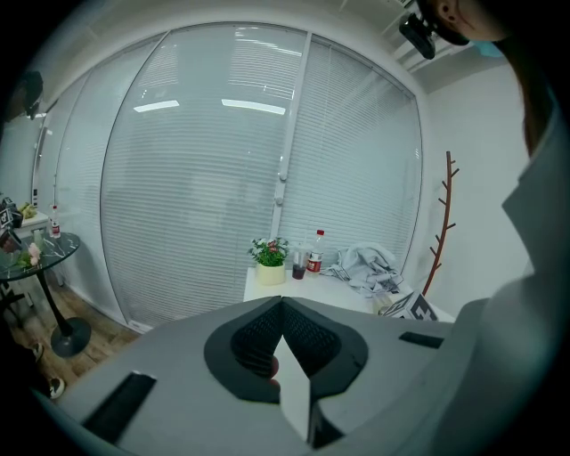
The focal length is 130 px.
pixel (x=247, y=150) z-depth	0.532 metres
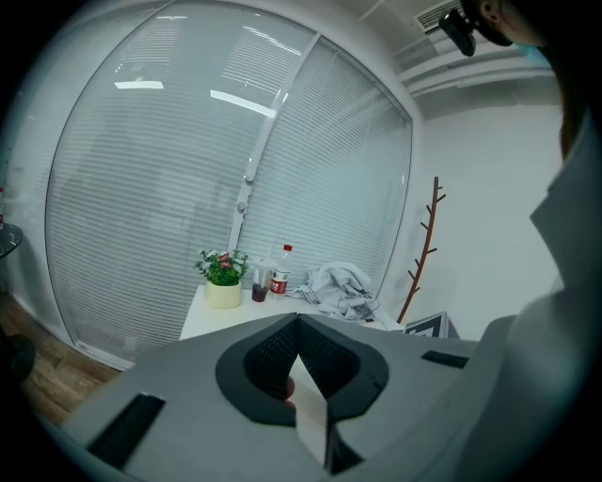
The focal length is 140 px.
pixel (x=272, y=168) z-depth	0.526 metres
